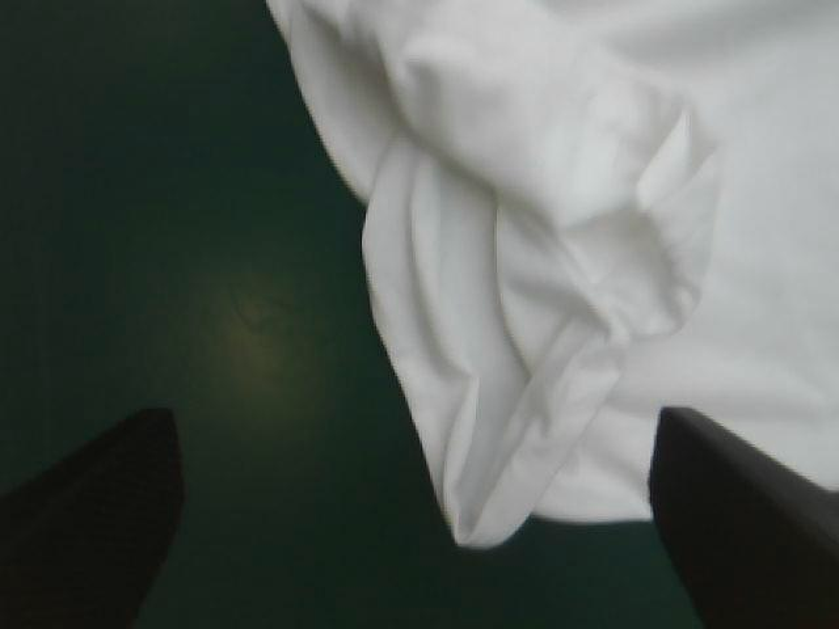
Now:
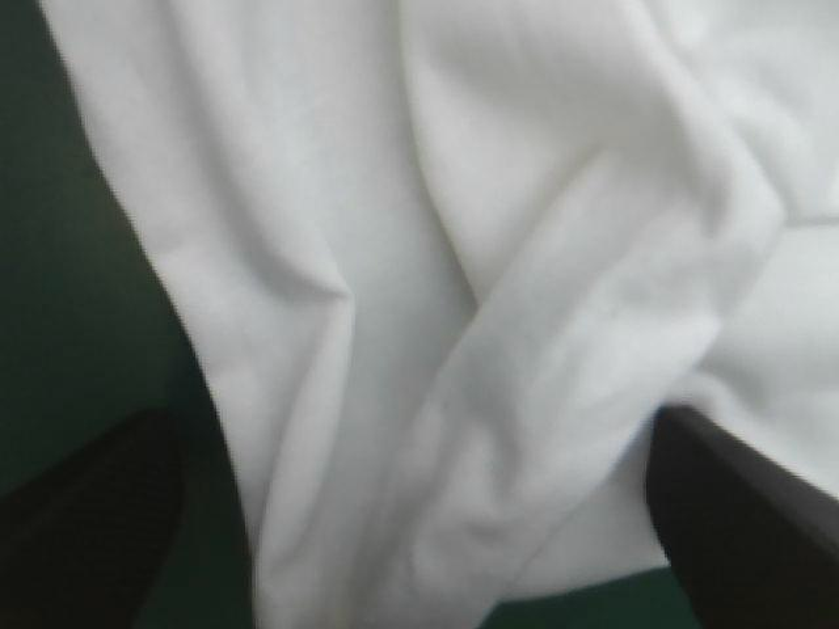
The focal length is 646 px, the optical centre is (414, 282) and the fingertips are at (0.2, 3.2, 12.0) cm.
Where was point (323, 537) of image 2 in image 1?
[472, 481]
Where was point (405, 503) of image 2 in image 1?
[507, 451]
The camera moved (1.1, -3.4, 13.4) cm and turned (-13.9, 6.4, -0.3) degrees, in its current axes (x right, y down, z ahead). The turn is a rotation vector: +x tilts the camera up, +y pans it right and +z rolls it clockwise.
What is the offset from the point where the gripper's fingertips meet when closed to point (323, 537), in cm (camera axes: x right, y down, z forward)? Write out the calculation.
Match in image 1: (472, 481)
Lens distortion: small
Without the rotation = (472, 481) rotated by (13.9, -6.4, 0.3) degrees = (398, 318)
Disparity in y = 318 - 537 = -219 px
Pixels from centre = 318 - 282 = 36 px
Depth = (focal length × move down - pixels from centre × move ahead) / disparity = (646 × (-3.4) - 36 × 13.4) / (-219) = (-2196.4 - 482.4) / (-219) = -2678.8 / (-219) = 12.2 cm
Right of the camera = (x - centre x) × depth / focal length = (323 - 414) × 12.2 / 646 = -1.7 cm
Down from the camera = (y - centre y) × depth / focal length = (537 - 282) × 12.2 / 646 = 4.8 cm
Offset = (right, down, depth) - fingertips = (-1.7, 4.8, 12.2) - (0.2, 3.2, 12.0) = (-1.9, 1.6, 0.2) cm
Between the fingers? maybe
